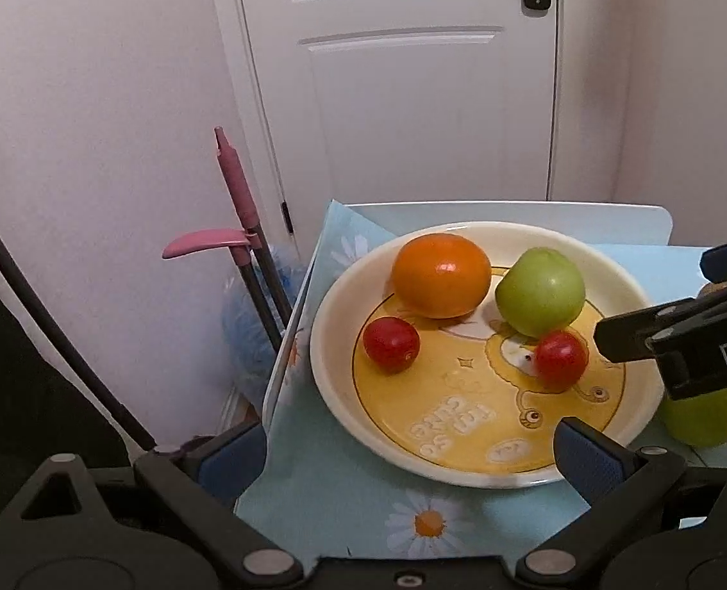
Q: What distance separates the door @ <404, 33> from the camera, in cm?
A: Somewhere near 101.8 cm.
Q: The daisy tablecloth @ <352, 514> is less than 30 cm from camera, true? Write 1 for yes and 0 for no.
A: 1
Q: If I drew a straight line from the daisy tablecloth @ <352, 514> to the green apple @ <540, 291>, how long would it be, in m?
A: About 0.154 m apart.
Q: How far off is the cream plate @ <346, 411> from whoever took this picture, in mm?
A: It's roughly 222 mm from the lens.
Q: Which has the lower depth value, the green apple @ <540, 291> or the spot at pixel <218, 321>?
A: The green apple @ <540, 291> sits closer.
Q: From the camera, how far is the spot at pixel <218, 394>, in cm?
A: It's roughly 108.9 cm from the lens.
